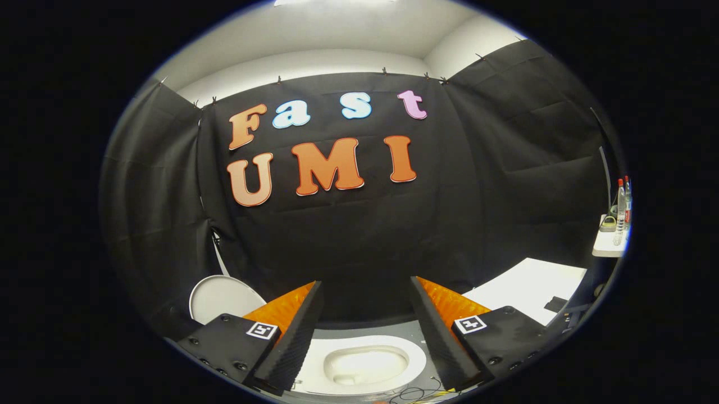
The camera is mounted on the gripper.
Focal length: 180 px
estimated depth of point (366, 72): 107.9 cm.
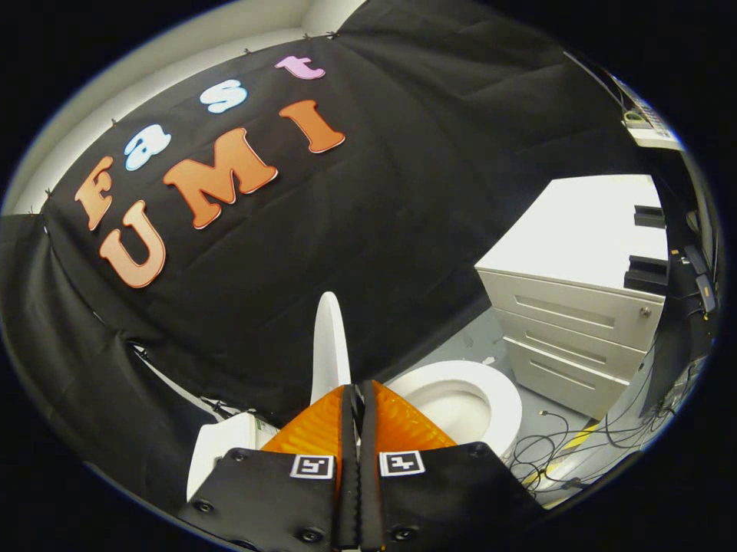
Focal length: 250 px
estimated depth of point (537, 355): 53.9 cm.
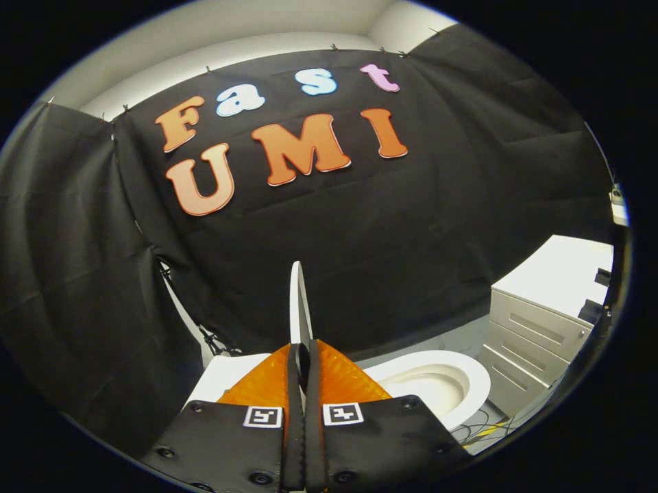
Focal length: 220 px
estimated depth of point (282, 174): 96.0 cm.
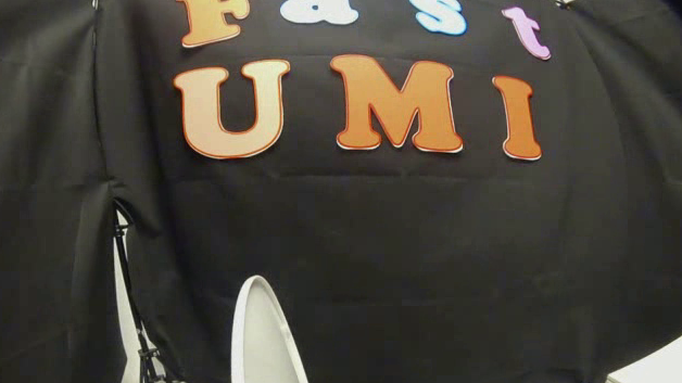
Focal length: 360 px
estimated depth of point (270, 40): 106.8 cm.
